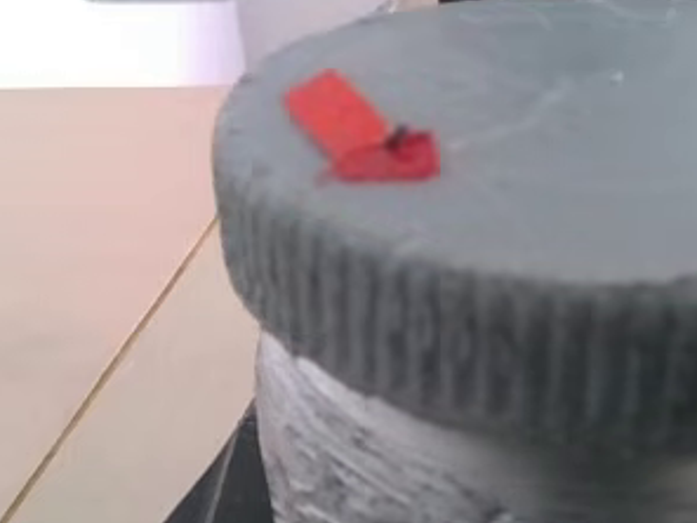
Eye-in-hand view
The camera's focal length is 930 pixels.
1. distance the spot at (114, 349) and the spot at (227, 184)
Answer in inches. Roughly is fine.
Looks like 15 in.
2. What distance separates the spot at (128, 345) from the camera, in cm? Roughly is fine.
Roughly 42 cm.
